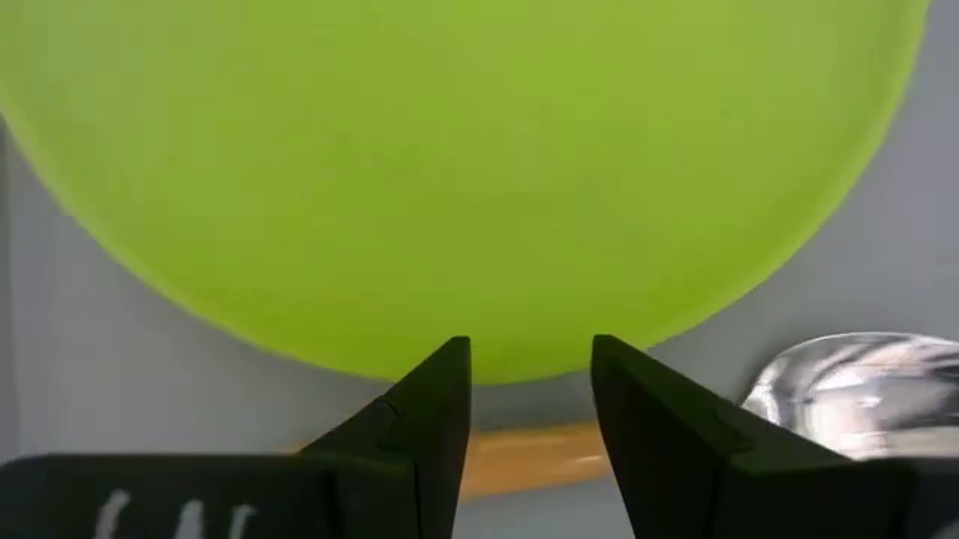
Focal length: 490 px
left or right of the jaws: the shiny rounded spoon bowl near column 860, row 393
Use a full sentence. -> From the hand's current position, the shiny rounded spoon bowl near column 860, row 393 is to the right.
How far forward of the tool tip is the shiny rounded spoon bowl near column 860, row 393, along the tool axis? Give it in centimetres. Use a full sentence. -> To be level with the shiny rounded spoon bowl near column 860, row 393, the gripper must still advance 1.9 cm.
